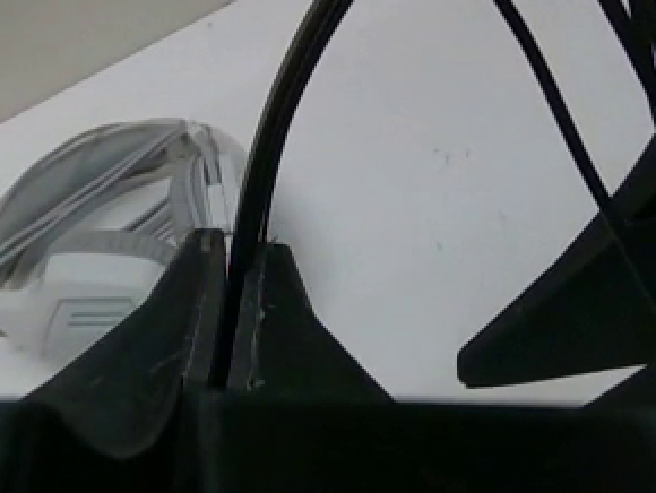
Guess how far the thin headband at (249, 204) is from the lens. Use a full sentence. Relative to the camera, the thin headband at (249, 204) sits at a depth of 13.0cm.
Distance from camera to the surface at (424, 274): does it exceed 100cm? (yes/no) No.
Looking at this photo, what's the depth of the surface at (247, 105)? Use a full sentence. In camera coordinates, the surface at (247, 105) has a depth of 69.7cm.
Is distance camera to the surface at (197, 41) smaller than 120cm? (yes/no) Yes.
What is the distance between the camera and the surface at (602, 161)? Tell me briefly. The surface at (602, 161) appears at a camera distance of 60.4cm.
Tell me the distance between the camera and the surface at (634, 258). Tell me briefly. Measured from the camera, the surface at (634, 258) is 23.8cm away.
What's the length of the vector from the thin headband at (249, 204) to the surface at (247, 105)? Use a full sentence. The distance separating the thin headband at (249, 204) and the surface at (247, 105) is roughly 57.8cm.
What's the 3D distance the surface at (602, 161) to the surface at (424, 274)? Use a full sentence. The actual distance between the surface at (602, 161) and the surface at (424, 274) is close to 15.1cm.
